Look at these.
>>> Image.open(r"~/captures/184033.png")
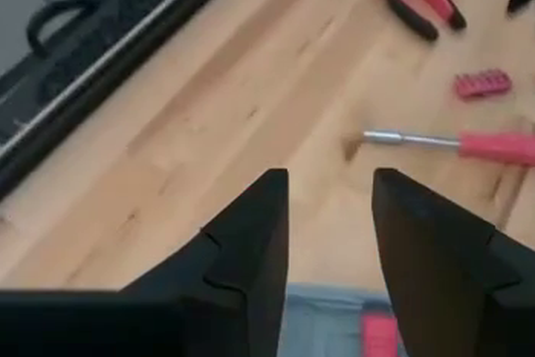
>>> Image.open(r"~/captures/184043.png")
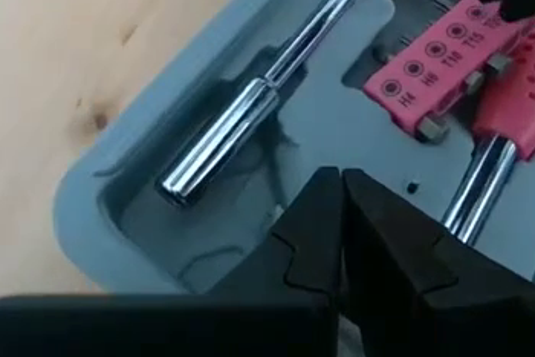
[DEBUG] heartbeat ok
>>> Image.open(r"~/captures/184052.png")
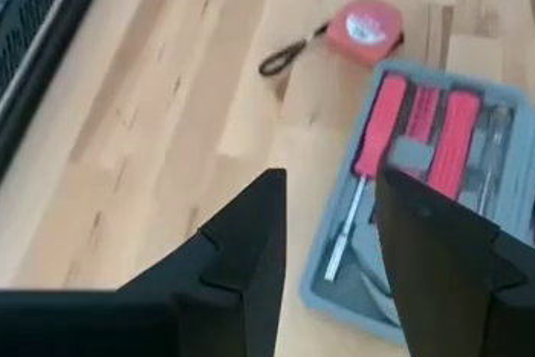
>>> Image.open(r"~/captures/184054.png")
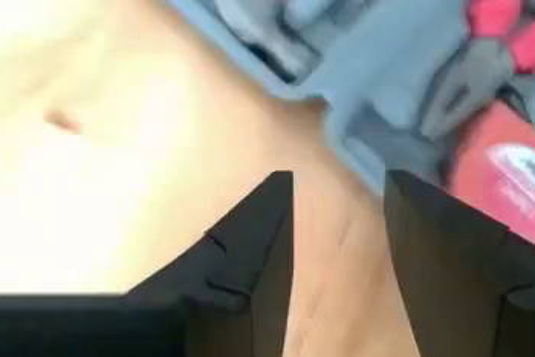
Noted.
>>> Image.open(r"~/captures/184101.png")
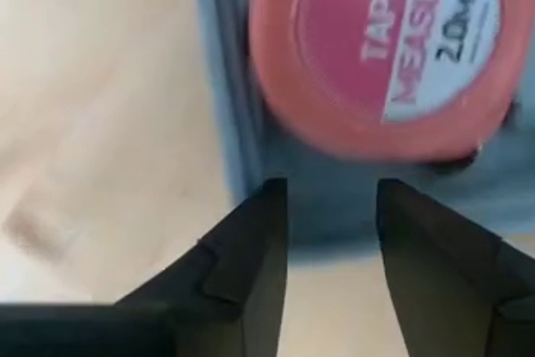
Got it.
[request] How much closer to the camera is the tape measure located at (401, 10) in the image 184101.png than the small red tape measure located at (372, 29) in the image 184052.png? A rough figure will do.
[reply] 35 cm
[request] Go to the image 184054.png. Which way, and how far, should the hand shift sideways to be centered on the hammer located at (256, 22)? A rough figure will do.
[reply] left by 3 cm
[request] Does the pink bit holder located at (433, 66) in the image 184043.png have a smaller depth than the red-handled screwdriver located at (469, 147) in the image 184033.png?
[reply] yes
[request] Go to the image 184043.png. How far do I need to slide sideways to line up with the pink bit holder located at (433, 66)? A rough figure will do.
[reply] right by 3 cm
